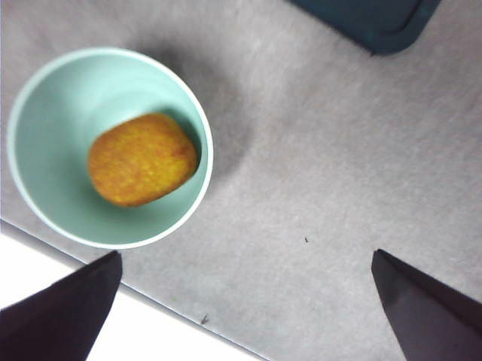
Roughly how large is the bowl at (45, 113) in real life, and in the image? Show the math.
True span ~ 12.3 cm
Opposite edges: (34, 73), (183, 222)
Apparent span = sqrt((183 - 34)**2 + (222 - 73)**2) = 211 px
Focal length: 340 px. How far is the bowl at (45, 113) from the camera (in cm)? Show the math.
Depth = focal length * true span / apparent span = 340 * 12.3 / 211 = 19.8 cm
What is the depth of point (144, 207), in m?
0.251
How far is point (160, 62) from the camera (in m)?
0.250
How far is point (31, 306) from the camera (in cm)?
8.4
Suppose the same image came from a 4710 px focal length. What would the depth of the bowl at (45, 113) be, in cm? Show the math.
Depth = focal length * true span / apparent span = 4710 * 12.3 / 211 = 274.6 cm
